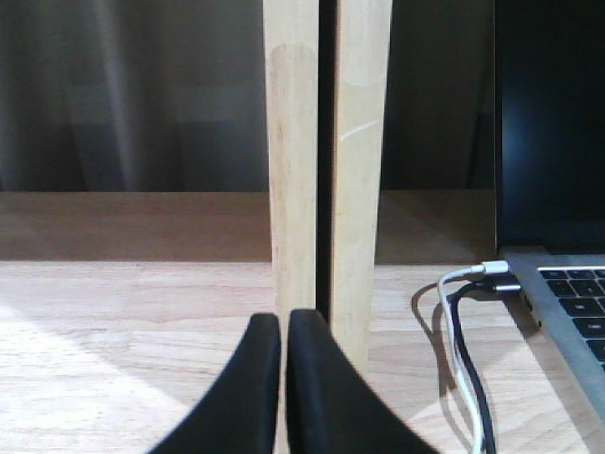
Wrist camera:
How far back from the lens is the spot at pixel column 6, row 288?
40.6 centimeters
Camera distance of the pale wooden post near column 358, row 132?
20.6 centimeters
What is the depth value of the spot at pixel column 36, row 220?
49.8 centimeters
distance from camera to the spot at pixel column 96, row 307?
38.7 centimeters
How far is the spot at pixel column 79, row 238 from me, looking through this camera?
46.8 centimeters
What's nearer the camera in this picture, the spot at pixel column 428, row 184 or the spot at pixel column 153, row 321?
The spot at pixel column 153, row 321
